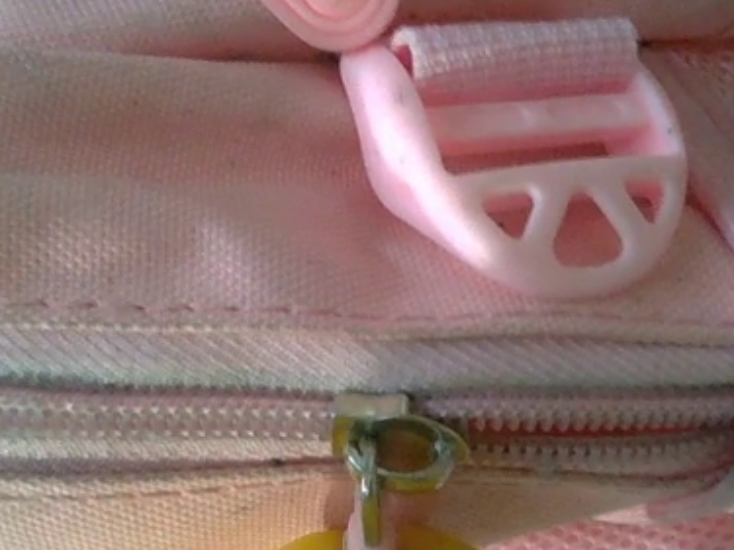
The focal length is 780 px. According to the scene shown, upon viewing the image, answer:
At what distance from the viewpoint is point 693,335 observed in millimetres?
87

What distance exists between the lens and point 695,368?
3.43 inches

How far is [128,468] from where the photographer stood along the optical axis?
8.2 centimetres

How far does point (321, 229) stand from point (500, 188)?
0.020 meters

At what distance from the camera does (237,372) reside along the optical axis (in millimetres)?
80

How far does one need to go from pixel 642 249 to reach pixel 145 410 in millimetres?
56

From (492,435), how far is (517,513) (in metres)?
0.016

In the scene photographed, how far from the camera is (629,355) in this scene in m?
0.087

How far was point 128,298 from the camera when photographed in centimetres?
7.8

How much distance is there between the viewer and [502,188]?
0.277ft

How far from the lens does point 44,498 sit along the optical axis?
8.1cm

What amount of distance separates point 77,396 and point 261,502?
0.024 meters

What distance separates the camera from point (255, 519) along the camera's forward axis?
8.8cm

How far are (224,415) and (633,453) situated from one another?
47mm

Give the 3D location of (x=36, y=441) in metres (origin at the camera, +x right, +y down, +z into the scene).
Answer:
(-0.034, 0.017, 0.078)

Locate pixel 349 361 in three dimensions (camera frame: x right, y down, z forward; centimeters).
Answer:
(-0.2, 0.9, 8.1)

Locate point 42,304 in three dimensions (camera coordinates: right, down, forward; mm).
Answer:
(-32, 3, 76)
